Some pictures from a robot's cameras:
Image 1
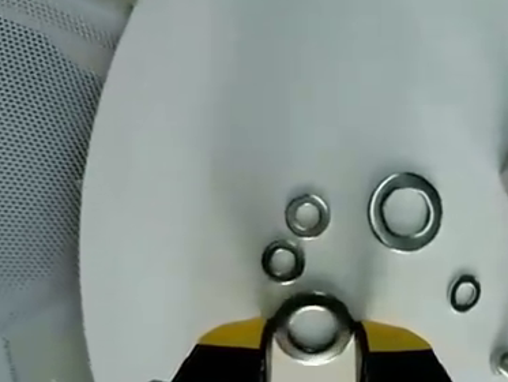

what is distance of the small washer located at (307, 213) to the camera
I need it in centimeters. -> Looks like 12.7cm.
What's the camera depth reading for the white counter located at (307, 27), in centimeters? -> Depth: 13.9cm.
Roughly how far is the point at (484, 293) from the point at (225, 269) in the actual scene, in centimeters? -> Just about 13.0cm.
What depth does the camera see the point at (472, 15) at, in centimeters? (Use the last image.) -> Roughly 11.8cm.
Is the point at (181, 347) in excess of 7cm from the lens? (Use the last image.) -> yes
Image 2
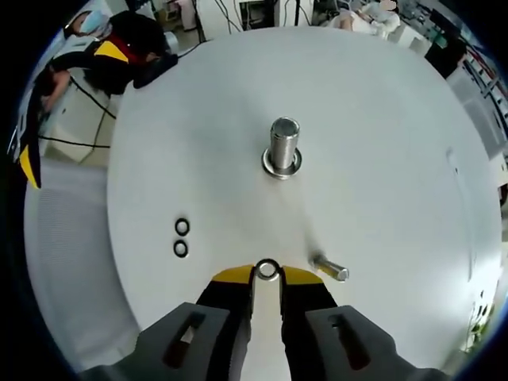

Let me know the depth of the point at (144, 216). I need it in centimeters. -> About 16.6cm from the camera.
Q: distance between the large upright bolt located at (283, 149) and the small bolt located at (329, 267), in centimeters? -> Roughly 9.1cm.
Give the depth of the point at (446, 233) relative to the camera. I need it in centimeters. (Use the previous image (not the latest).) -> It's 11.2cm away.
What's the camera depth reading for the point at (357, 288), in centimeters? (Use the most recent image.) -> Close to 13.2cm.
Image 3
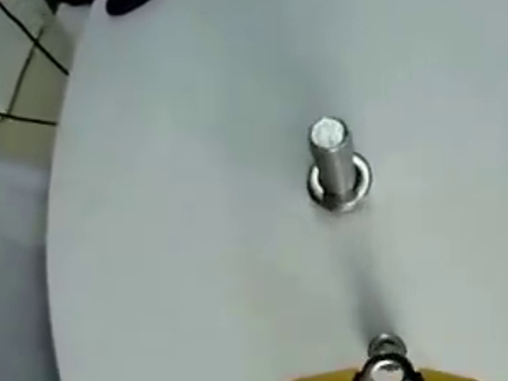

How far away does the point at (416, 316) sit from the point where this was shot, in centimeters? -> I'd estimate 17.3cm.
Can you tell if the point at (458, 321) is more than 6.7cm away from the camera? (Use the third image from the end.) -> yes
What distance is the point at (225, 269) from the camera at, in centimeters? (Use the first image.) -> 13.3cm, roughly.
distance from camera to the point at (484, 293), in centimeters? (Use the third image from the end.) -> Looks like 10.3cm.
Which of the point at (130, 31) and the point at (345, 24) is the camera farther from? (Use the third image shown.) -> The point at (130, 31) is the more distant one.
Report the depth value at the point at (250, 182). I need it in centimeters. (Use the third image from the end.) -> 13.5cm from the camera.
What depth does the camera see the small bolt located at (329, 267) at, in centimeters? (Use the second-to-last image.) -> Depth: 10.4cm.
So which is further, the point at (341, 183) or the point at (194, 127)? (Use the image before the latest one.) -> The point at (194, 127).
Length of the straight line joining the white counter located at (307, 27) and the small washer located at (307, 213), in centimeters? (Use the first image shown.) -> It's about 10.0cm.
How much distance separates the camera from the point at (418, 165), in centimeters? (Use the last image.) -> The depth is 20.5cm.
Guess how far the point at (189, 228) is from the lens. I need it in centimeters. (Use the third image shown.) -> Somewhere near 23.7cm.
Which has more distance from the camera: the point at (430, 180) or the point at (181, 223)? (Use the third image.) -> The point at (181, 223) lies farther out.
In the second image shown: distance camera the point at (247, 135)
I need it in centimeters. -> 18.0cm.
